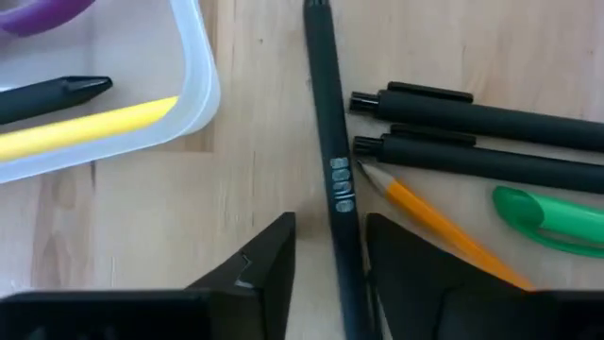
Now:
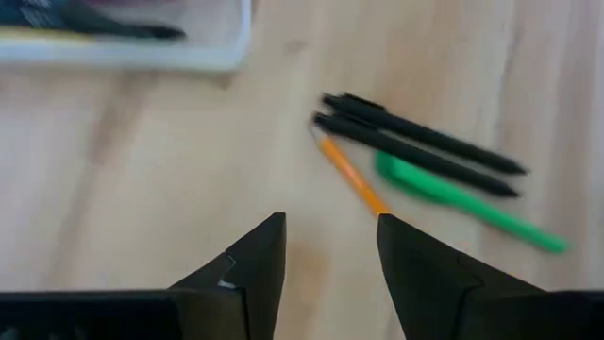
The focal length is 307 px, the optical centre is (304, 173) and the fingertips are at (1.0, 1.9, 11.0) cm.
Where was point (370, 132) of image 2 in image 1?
[469, 153]
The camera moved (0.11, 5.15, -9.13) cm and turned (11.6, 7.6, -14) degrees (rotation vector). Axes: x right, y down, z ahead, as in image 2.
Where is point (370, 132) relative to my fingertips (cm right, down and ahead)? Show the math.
In image 1: (469, 153)
Lens distortion: small
Corrected for the turn = (469, 153) rotated by (-11.6, -7.6, 14) degrees = (415, 249)
Shift in y = 249 − 132 = 117 px
Pixels from centre = 249 − 173 = 76 px
Depth = (focal length × move down − pixels from centre × move ahead) ÷ shift = (307 × 5.15 − 76 × (-9.13)) ÷ 117 = (1581.05 − (-693.88)) ÷ 117 = 2274.93 ÷ 117 = 19.4 cm
Right of the camera = (x − centre x) × depth ÷ focal length = (370 − 304) × 19.4 ÷ 307 = 4.2 cm
Down from the camera = (y − centre y) × depth ÷ focal length = (132 − 173) × 19.4 ÷ 307 = -2.6 cm
Offset = (right, down, depth) − fingertips = (4.2, -2.6, 19.4) − (1.0, 1.9, 11.0) = (3.2, -4.5, 8.4) cm
Would closing now pinch that exact spot? no
